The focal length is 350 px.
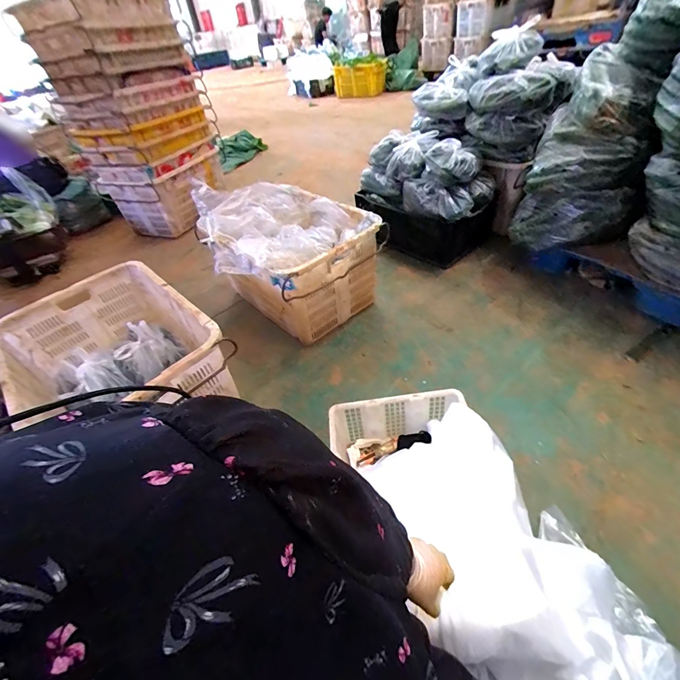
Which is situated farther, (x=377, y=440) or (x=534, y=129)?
(x=534, y=129)

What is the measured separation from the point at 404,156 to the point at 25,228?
1.836m

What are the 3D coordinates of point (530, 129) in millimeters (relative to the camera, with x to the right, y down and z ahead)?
(807, -895, 1472)

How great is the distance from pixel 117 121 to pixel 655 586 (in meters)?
2.379

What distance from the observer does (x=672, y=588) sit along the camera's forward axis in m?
0.716

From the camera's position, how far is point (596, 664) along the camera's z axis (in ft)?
1.849

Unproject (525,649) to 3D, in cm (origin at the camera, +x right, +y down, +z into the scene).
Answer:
(30.2, 50.6, 56.6)

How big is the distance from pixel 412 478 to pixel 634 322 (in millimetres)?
1051

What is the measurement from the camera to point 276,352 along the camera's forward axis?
4.603ft

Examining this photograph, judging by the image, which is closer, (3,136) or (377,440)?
(377,440)

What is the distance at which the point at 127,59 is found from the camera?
1.439 meters

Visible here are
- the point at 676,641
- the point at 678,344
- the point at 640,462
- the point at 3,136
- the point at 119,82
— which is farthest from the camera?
the point at 3,136

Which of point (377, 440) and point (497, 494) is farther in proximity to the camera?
point (377, 440)

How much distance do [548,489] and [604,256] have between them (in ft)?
3.021

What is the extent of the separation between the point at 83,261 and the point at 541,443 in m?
2.530

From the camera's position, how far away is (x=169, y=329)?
1304 mm

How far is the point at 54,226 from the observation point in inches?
70.79

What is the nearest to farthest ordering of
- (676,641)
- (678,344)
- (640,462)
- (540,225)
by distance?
(676,641) → (640,462) → (678,344) → (540,225)

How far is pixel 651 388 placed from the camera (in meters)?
1.063

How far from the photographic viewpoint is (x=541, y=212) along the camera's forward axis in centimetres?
134.2

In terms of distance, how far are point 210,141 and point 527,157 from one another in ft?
5.765

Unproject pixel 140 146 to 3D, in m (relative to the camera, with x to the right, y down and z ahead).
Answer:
(-0.975, -0.946, 1.696)

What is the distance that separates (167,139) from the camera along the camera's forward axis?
1825mm
